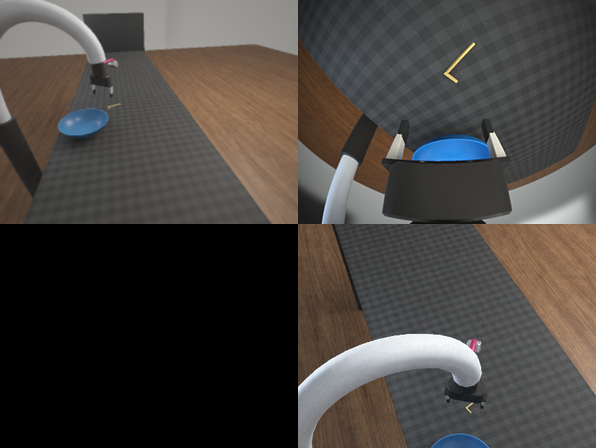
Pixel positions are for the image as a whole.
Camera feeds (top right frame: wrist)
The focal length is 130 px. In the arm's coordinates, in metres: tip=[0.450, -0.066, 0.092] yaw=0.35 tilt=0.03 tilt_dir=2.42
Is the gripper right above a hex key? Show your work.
Hex key: at (457, 62)
Spot straight below the gripper: (445, 87)
Error right in the picture: about 0.016 m
Error up in the picture: about 0.043 m
Picture right, in the arm's axes = (cos(yaw), sin(yaw)) = (cos(0.35), sin(0.35)) = (0.939, 0.343)
Picture up, in the arm's axes = (-sin(yaw), cos(yaw)) = (-0.343, 0.939)
Move = error right * picture right + error up * picture up = 0.016 * (0.939, 0.343) + 0.043 * (-0.343, 0.939) = (0.000, 0.046) m
Goal = tip + move = (0.450, -0.066) + (0.000, 0.046) = (0.450, -0.020) m
Distance to move = sqrt(0.000^2 + 0.046^2) = 0.046 m
Lined up (within 0.02 m)? 0.046 >= 0.02, so no
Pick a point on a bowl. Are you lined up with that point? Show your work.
Bowl: at (452, 149)
Spot straight below the gripper: (445, 87)
Error right in the picture: about 0.015 m
Error up in the picture: about -0.159 m
Picture right, in the arm's axes = (cos(yaw), sin(yaw)) = (cos(0.35), sin(0.35)) = (0.939, 0.343)
Picture up, in the arm's axes = (-sin(yaw), cos(yaw)) = (-0.343, 0.939)
Move = error right * picture right + error up * picture up = 0.015 * (0.939, 0.343) + (-0.159) * (-0.343, 0.939) = (0.069, -0.144) m
Goal = tip + move = (0.450, -0.066) + (0.069, -0.144) = (0.519, -0.210) m
Distance to move = sqrt(0.069^2 + (-0.144)^2) = 0.160 m
Lined up (within 0.02 m)? 0.160 >= 0.02, so no
